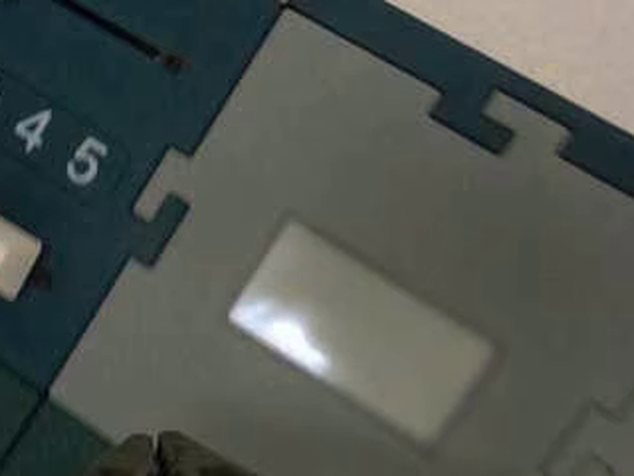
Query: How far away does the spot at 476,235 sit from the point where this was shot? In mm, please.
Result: approx. 181 millimetres
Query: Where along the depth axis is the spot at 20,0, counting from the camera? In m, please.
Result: approx. 0.186 metres
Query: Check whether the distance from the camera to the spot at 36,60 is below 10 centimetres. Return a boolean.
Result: false
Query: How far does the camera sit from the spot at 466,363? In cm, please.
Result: approx. 17.9 centimetres
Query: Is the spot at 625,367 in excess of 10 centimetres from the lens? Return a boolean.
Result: true
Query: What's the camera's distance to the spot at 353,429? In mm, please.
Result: approx. 179 millimetres
